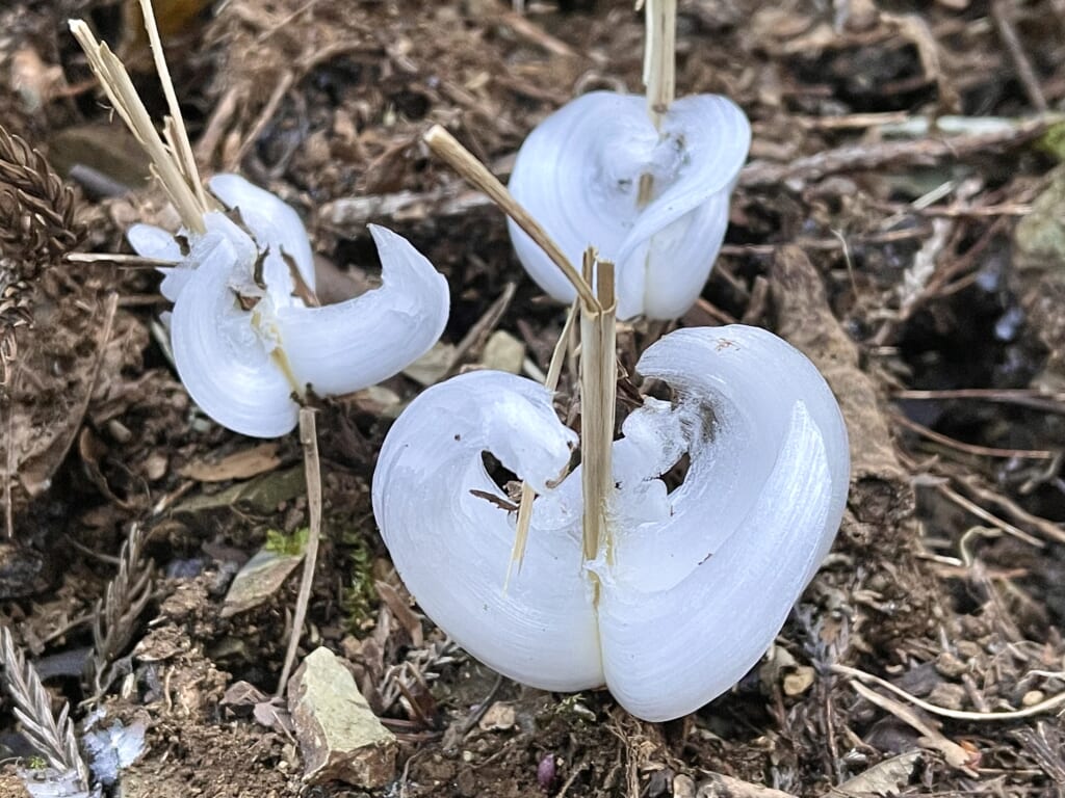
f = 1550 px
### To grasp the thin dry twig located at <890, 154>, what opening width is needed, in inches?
0.2 inches

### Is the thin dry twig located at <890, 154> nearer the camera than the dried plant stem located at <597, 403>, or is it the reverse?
The dried plant stem

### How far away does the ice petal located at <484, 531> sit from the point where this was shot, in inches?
8.9 inches

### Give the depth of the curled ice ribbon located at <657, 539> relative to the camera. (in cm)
22.7 centimetres

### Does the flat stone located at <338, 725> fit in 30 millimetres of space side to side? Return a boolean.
True

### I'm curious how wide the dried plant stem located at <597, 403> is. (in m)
0.005 metres

